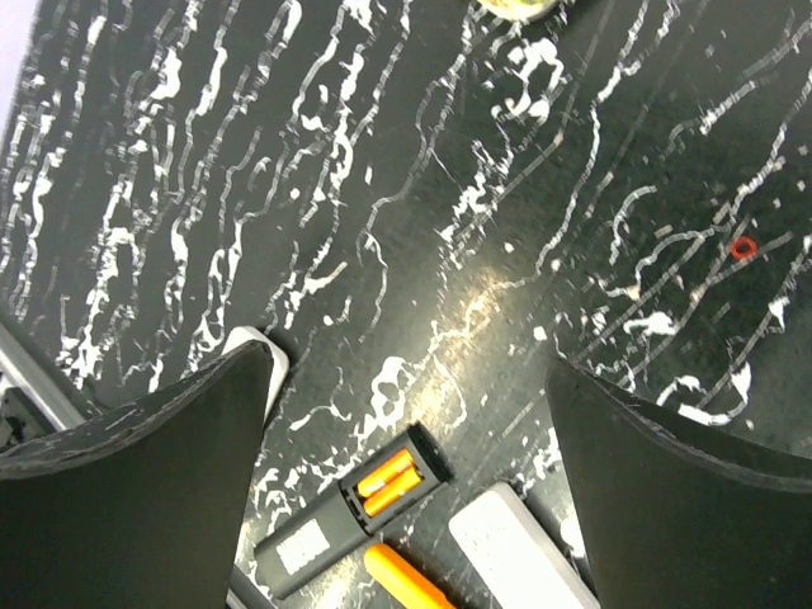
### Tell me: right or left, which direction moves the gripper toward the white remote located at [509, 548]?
right

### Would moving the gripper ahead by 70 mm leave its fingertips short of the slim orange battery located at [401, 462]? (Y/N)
N

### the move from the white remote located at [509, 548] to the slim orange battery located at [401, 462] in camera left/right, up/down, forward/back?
54 mm to the left, 30 mm up, 40 mm forward

